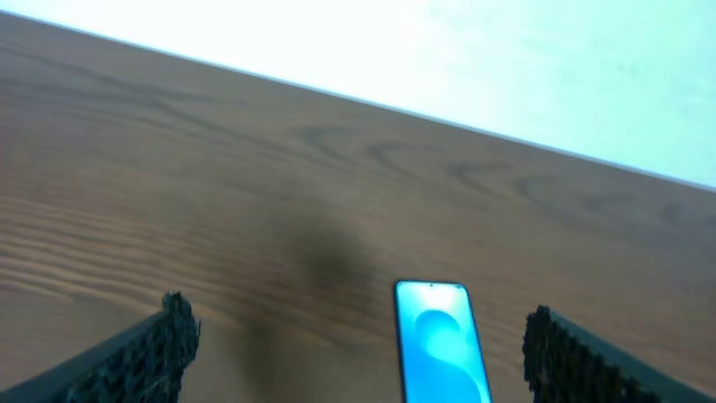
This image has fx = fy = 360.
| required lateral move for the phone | Right |
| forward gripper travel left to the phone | 0.16 meters |
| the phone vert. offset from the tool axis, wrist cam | Down 0.18 meters |
